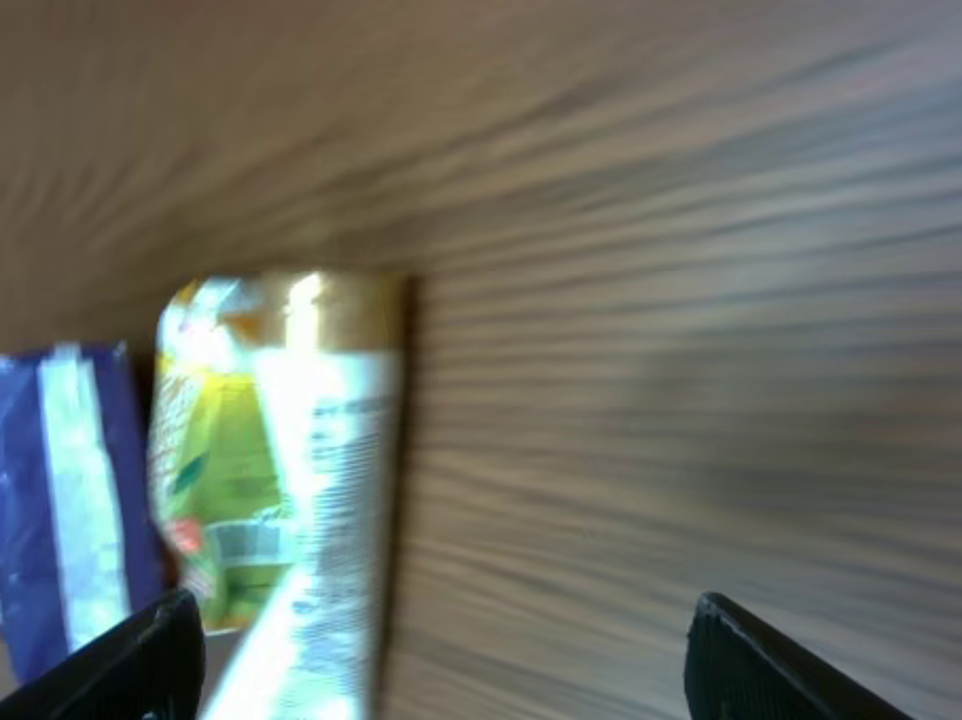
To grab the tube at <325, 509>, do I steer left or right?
Pretty sure it's left.

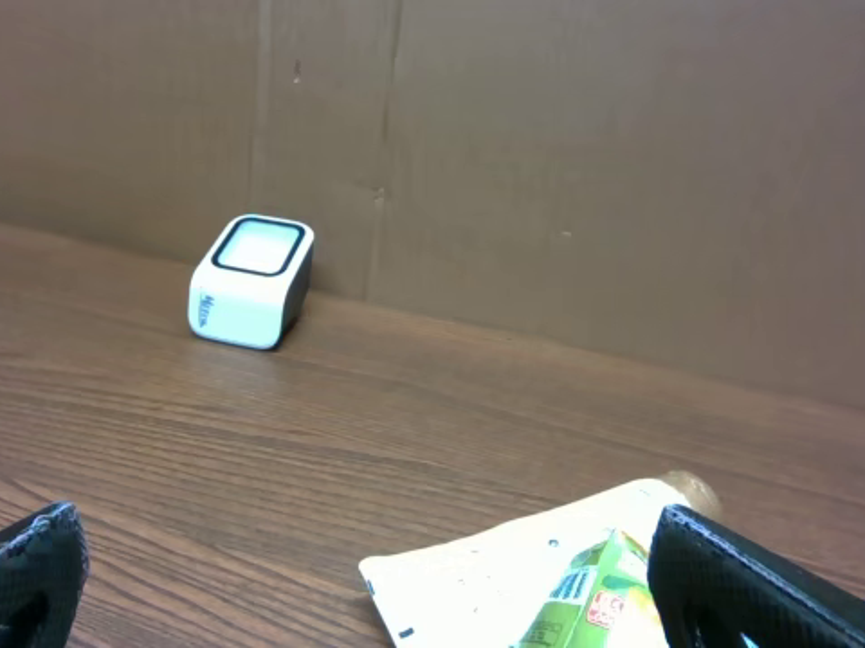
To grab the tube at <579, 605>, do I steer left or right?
Pretty sure it's right.

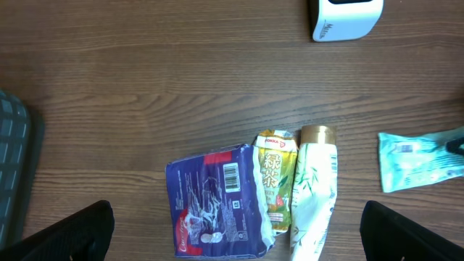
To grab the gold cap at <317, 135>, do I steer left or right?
Pretty sure it's right.

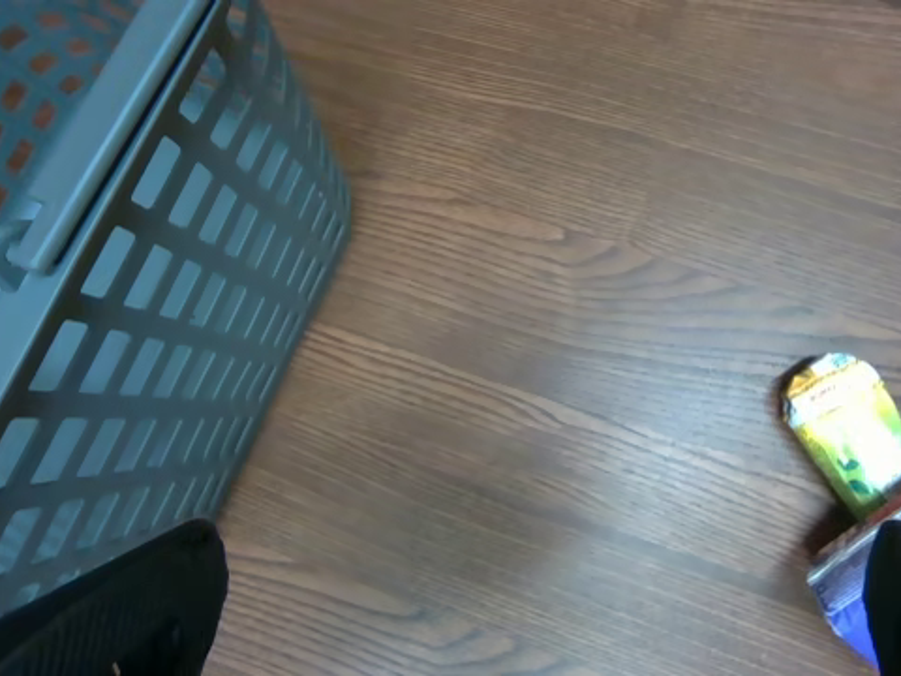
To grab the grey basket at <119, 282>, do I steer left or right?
Pretty sure it's left.

